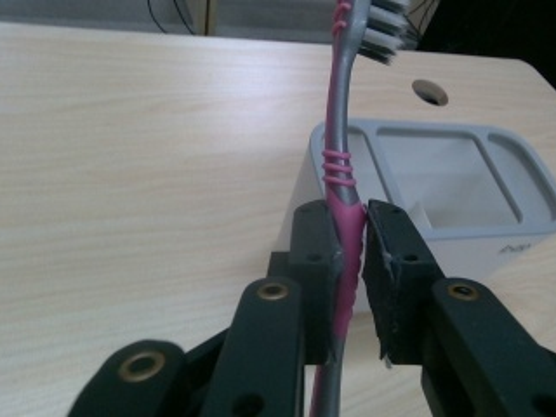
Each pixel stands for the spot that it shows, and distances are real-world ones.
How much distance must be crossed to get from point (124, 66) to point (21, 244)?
0.623 feet

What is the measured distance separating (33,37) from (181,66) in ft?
0.41

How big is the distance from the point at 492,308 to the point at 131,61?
380mm

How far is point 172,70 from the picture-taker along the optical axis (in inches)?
14.52

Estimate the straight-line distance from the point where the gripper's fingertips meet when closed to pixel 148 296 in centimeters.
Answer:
16.9

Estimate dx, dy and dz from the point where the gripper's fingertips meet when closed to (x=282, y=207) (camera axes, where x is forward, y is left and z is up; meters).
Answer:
(0.187, 0.016, 0.008)

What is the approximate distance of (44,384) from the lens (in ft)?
0.68

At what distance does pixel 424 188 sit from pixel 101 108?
26.5cm

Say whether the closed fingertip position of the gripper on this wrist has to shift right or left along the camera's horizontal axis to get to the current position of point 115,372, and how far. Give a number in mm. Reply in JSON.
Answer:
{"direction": "left", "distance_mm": 43}

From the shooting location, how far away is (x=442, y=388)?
6.7 cm

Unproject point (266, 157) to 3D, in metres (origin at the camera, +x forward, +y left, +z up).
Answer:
(0.327, 0.009, 0.044)

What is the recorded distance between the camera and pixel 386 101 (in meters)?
0.42

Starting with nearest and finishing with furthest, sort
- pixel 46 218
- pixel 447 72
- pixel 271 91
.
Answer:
1. pixel 46 218
2. pixel 271 91
3. pixel 447 72

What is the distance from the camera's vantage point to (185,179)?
0.970 ft

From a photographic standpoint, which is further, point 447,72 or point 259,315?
point 447,72

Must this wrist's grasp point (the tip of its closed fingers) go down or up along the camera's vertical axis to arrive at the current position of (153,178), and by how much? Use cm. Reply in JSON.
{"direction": "up", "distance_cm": 3.0}

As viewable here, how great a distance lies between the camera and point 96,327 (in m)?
0.23

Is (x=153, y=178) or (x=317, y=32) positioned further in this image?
(x=317, y=32)

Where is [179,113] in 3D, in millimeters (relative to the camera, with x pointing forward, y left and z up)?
(337, 85, 83)

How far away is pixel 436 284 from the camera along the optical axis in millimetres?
72

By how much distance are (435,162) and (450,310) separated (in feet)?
0.65

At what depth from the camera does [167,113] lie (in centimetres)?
33.4

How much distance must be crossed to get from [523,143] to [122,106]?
12.06 inches

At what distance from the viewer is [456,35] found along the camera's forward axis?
55.27 inches

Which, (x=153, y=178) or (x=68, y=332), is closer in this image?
(x=68, y=332)

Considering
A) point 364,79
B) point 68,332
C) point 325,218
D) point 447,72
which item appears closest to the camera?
point 325,218

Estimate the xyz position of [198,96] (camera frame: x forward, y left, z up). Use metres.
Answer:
(0.355, 0.072, 0.103)
